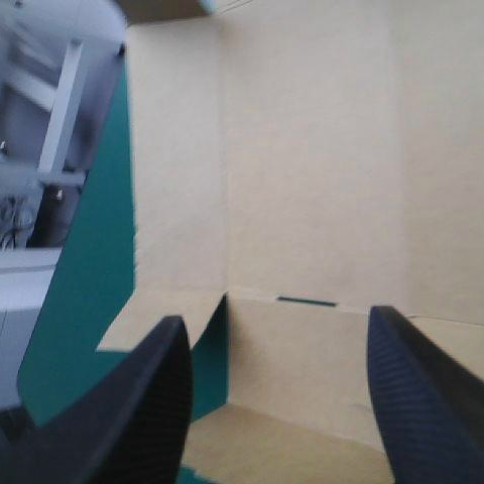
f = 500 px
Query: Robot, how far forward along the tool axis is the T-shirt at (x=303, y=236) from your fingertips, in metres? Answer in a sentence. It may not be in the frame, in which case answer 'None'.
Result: None
